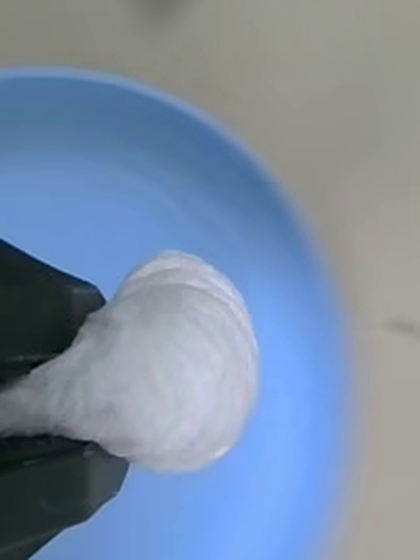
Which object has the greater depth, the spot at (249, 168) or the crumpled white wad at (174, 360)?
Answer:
The spot at (249, 168), I'd say.
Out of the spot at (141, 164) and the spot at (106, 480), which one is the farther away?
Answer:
The more distant is the spot at (141, 164).
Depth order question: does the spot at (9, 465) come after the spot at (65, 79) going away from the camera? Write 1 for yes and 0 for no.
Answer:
0
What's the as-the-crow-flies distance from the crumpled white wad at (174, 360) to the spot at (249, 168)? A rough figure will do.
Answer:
6 inches
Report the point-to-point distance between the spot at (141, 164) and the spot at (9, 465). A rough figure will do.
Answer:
approx 6 inches
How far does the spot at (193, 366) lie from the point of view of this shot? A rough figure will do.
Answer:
Around 3 inches.
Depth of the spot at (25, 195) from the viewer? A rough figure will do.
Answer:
The spot at (25, 195) sits about 8 inches away.
